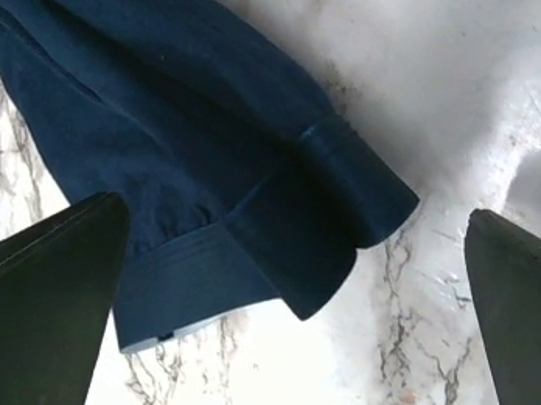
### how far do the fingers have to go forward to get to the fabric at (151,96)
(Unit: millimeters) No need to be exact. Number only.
34

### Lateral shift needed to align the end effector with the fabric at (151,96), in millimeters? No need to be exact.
36 to the left

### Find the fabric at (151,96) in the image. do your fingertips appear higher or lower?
lower

